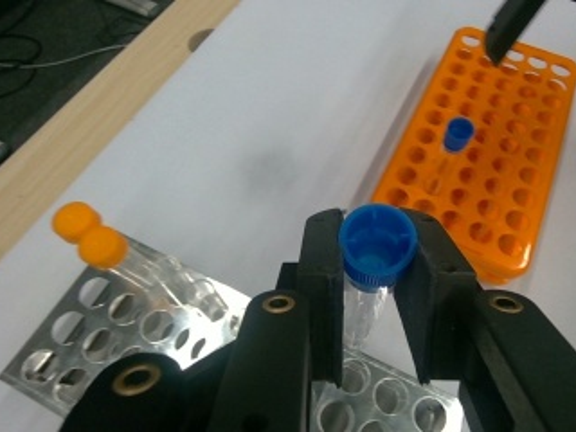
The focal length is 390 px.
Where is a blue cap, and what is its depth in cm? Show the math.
Location: (377, 234)
Edges: (370, 204), (388, 285)
Span in the image = sqrt((388 - 370)^2 + (285 - 204)^2) = 83 px
True span: about 2.0 cm
Distance = focal length * true span / span in the image = 390 * 2.0 / 83 = 9.4 cm
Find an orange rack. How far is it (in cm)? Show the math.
Location: (488, 206)
Edges: (414, 114), (552, 183)
Span in the image = sqrt((552 - 414)^2 + (183 - 114)^2) = 154 px
True span: about 12.6 cm
Distance = focal length * true span / span in the image = 390 * 12.6 / 154 = 31.9 cm
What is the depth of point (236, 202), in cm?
35.3
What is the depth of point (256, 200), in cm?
35.4
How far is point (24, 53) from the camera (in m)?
1.36
